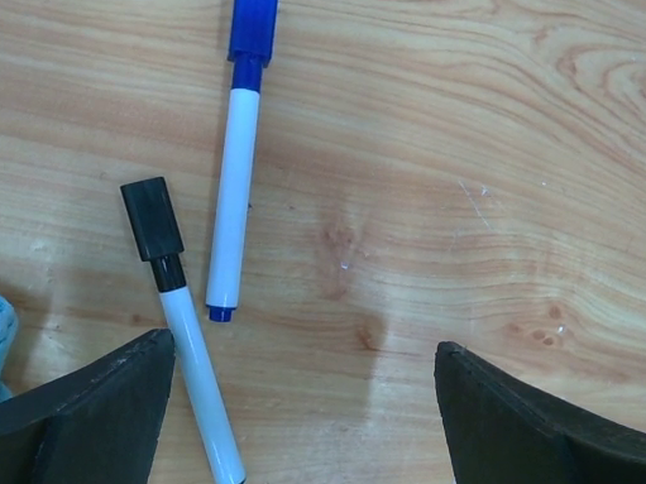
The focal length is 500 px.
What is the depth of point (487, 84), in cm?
17.7
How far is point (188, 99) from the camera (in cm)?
15.4
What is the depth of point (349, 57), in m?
0.165
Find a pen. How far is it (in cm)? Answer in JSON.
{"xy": [147, 199], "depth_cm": 14.3}
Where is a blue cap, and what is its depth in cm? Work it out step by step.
Location: (244, 32)
Edges: (230, 31), (273, 36)
Apparent size = sqrt((273 - 230)^2 + (36 - 31)^2) = 43 px
Actual size: about 1.3 cm
Depth = focal length * actual size / apparent size = 500 * 1.3 / 43 = 15.1 cm
